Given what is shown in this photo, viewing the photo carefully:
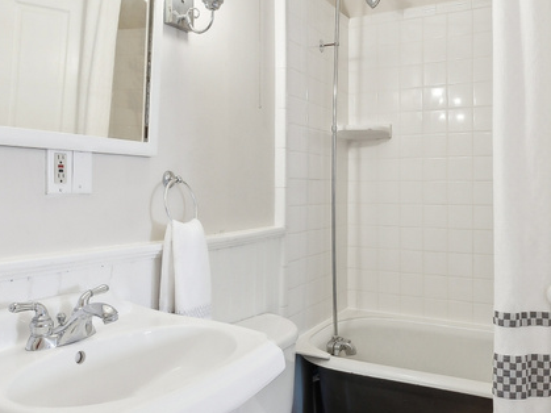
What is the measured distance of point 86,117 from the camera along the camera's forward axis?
118 centimetres

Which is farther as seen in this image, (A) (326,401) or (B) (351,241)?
(B) (351,241)

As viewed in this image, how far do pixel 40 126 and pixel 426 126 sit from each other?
1.91m

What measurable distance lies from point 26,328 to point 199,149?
76 cm

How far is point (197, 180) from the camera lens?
5.21 ft

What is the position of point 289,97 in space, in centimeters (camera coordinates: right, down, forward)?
(5, -44, 210)

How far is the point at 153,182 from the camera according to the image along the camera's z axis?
1403 mm

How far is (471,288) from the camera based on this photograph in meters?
2.43

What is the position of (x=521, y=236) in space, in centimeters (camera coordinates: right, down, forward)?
(68, 8, 148)

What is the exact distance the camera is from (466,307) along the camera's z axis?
8.04ft

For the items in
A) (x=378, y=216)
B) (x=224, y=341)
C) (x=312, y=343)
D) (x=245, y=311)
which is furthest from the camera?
(x=378, y=216)

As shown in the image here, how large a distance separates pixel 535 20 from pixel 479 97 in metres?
0.96

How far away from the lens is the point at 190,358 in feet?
3.58

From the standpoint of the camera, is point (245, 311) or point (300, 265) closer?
point (245, 311)

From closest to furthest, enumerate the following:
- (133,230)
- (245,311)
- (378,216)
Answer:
(133,230) → (245,311) → (378,216)

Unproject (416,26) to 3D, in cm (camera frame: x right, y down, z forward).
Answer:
(68, -88, 255)

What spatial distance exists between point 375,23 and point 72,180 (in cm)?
198

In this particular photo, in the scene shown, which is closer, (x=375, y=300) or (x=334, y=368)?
(x=334, y=368)

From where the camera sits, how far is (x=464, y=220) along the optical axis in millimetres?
2442

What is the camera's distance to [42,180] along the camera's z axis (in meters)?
1.10

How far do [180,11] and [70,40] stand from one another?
0.42 meters

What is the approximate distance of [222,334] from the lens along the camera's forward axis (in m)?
1.07

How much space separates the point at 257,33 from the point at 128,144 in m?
0.85
